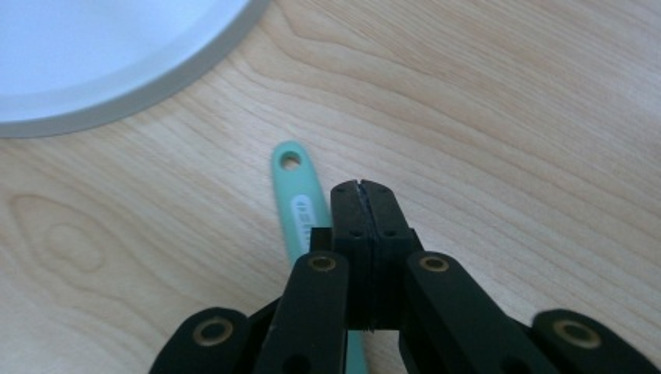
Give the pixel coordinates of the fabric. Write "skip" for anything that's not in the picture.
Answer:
skip
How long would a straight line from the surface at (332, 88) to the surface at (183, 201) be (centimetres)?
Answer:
7.3 cm
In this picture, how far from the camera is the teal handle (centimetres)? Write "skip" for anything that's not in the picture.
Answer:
12.0 cm
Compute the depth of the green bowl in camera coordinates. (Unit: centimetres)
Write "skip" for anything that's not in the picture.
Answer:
skip
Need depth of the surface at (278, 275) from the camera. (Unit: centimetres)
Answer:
11.8 cm
